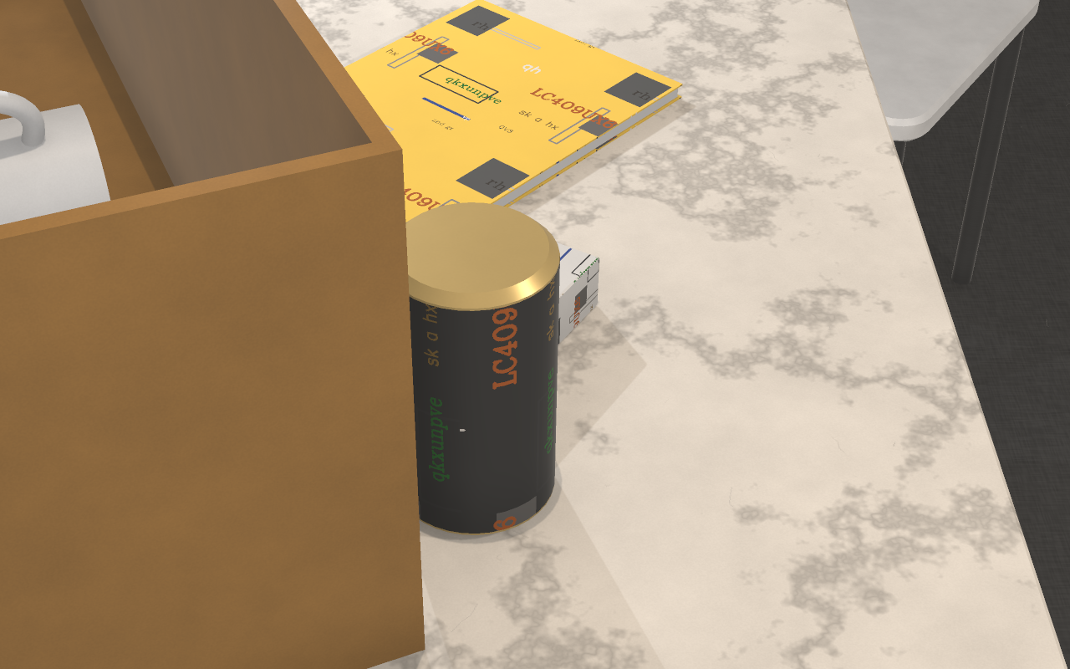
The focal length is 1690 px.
The range from the camera to the spot at <63, 385> is 0.494 metres.
The spot at <967, 662> has a depth from the camera of 0.629 metres.
From the viewpoint of this photo, the can at <483, 365> is 0.619 metres away.
From the lens, the spot at <171, 646> is about 0.575 metres away.
Ranking the spot at <72, 660> and the spot at <509, 548> by depth, the farther comes out as the spot at <509, 548>.
Straight-line distance, the spot at <171, 646> to the spot at <967, 662>: 0.291 metres.
Relative to the camera, the spot at <109, 645> sits at a depth of 0.563 metres.
The distance between the lens and the spot at <481, 319> is 0.606 metres.
